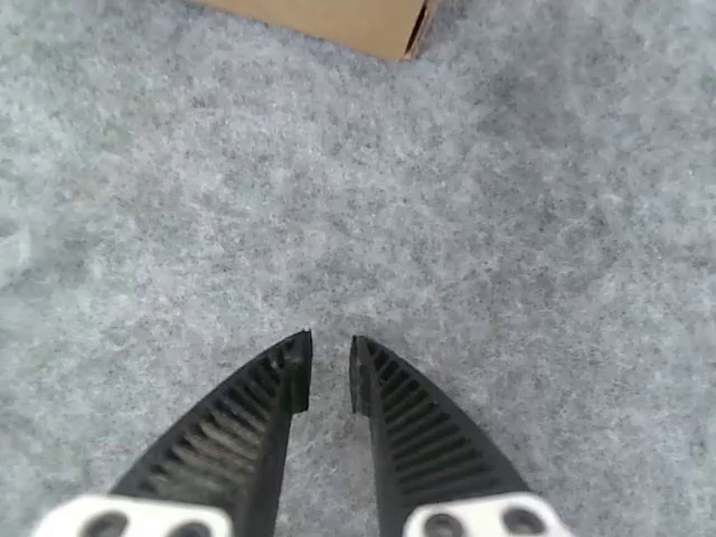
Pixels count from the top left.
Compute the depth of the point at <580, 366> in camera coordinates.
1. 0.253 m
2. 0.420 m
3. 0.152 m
3. 0.152 m
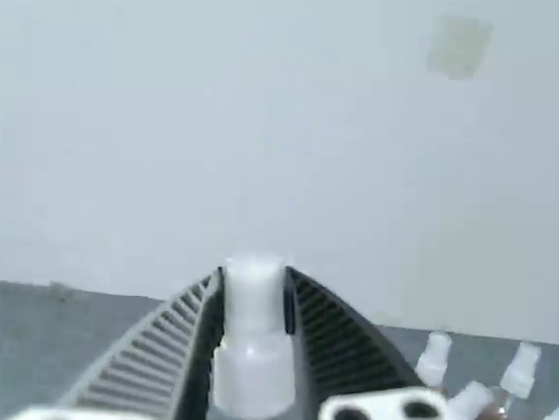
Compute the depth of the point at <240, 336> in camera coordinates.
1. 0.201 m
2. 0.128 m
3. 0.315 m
2. 0.128 m
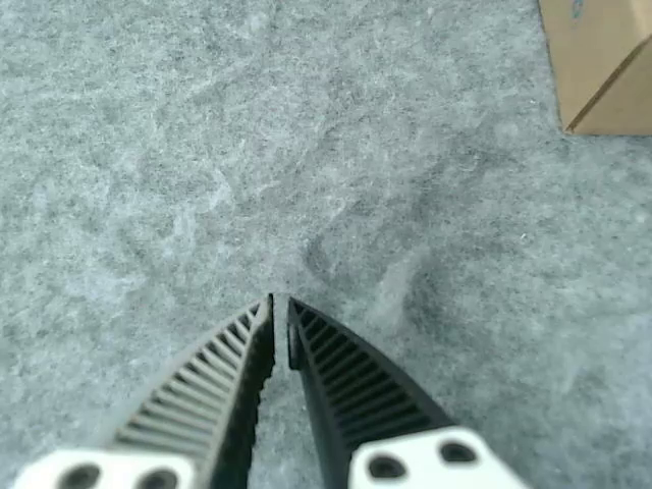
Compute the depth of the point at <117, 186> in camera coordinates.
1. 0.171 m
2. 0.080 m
1. 0.171 m
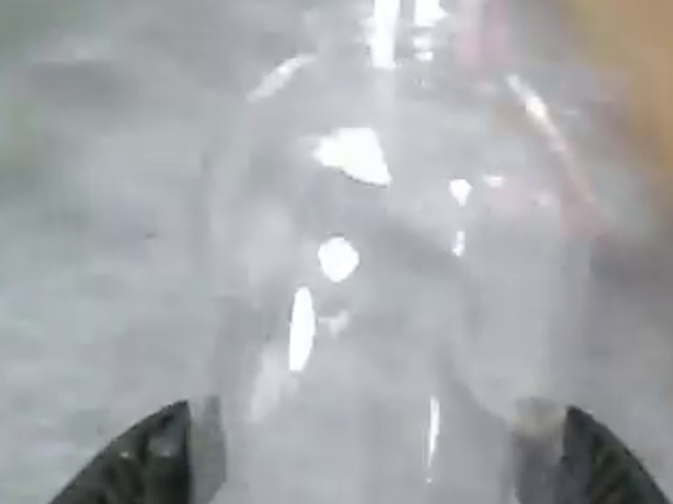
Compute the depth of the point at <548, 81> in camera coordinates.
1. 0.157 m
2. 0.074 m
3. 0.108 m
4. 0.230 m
4. 0.230 m
